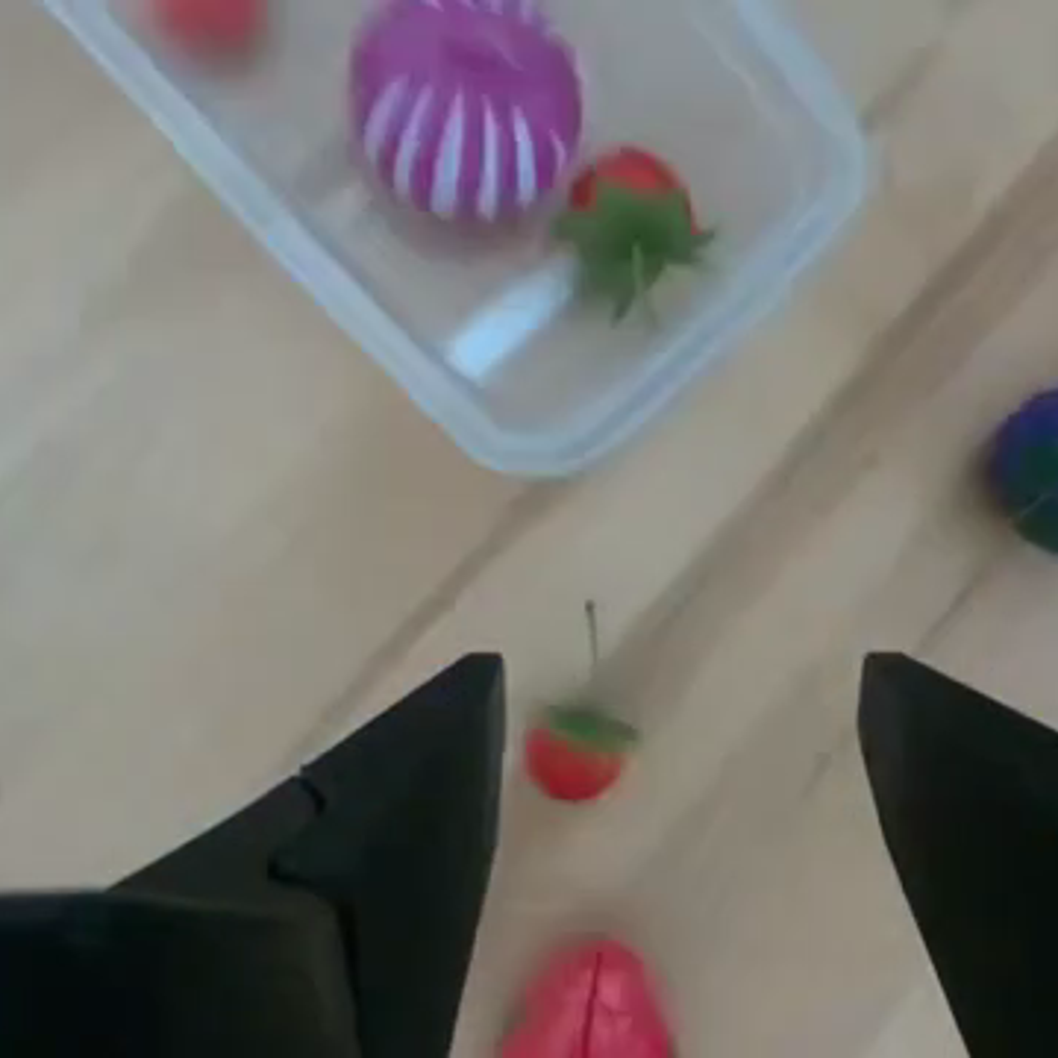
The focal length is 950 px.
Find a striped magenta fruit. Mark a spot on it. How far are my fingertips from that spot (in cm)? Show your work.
Where the fingertips would meet: pixel (692, 704), depth ≈ 11.0 cm
Striped magenta fruit: pixel (465, 107), depth ≈ 21.1 cm
Forward = object depth − fingertip depth = 21.1 − 11.0 = 10.1 cm
Right of the fingertips ≈ -4.1 cm
Down from the fingertips ≈ -11.5 cm
Straight-line distance = √(forward² + right² + down²) = √(10.1² + (-4.1)² + (-11.5)²) = 15.8 cm
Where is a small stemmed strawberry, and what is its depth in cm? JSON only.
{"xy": [574, 753], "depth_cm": 24.1}
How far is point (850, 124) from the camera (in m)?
0.275
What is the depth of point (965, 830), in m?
0.081
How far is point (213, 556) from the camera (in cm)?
23.9
